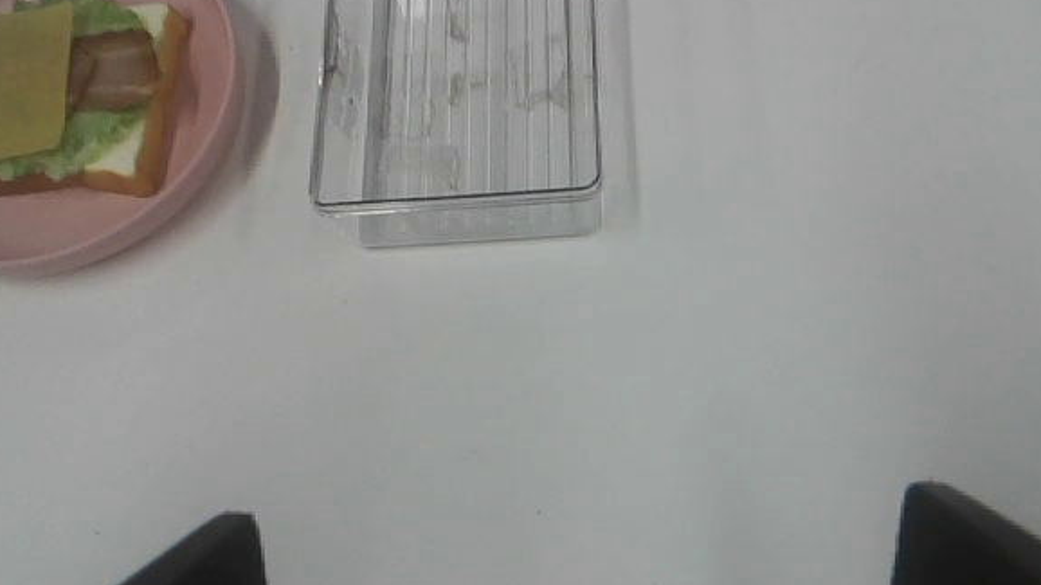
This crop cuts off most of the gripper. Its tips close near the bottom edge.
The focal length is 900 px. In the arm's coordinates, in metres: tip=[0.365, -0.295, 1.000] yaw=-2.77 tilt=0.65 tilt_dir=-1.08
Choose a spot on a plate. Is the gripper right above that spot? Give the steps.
Plate: at (56, 231)
Going straight down, the gripper lands at: (600, 580)
Gap right in the picture ≈ -0.271 m
Gap up in the picture ≈ 0.169 m
Picture right, in the arm's axes = (cos(yaw), sin(yaw)) = (cos(-2.77), sin(-2.77)) = (-0.932, -0.363)
Picture up, in the arm's axes = (-sin(yaw), cos(yaw)) = (0.363, -0.932)
Move = gap right · picture right + gap up · picture up = -0.271 · (-0.932, -0.363) + 0.169 · (0.363, -0.932) = (0.314, -0.059) m
Target = tip + move = (0.365, -0.295) + (0.314, -0.059) = (0.679, -0.354) m
Distance to move = √(0.314² + (-0.059)²) = 0.319 m
Lined up (within 0.02 m)? 0.319 ≥ 0.02, so no
